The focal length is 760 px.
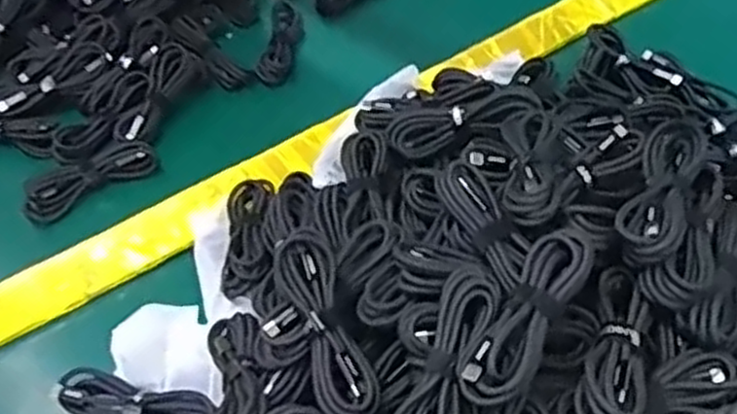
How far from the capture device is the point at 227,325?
51.1cm

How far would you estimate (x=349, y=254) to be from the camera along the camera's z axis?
470 mm

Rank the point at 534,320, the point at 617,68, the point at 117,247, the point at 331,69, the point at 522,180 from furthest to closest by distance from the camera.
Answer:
the point at 331,69 > the point at 617,68 > the point at 117,247 > the point at 522,180 > the point at 534,320

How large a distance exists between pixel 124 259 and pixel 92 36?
27.6cm

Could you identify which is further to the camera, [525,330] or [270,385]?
[270,385]

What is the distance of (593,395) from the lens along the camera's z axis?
1.237 ft

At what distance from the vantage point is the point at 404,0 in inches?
34.10

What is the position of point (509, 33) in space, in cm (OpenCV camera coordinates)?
(13.7, -16.8, 72.5)

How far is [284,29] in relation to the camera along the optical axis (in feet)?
2.67

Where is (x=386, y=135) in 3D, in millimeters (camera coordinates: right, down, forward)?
(13, -53, 560)

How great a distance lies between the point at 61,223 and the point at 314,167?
0.718ft

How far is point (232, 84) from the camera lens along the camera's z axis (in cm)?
75.7

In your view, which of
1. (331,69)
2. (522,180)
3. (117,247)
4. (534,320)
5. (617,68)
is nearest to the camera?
(534,320)

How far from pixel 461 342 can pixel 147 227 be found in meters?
0.30

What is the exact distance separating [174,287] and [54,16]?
38.6 cm

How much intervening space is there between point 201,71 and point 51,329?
0.955ft

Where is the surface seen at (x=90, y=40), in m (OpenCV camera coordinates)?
(-0.268, -0.161, 0.751)

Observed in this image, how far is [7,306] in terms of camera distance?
554 millimetres

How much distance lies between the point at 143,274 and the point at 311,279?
8.03 inches

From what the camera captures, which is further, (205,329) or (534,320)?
(205,329)

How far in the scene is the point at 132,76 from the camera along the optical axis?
2.410ft

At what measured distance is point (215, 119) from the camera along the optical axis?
0.73 m

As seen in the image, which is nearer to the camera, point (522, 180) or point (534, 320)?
point (534, 320)
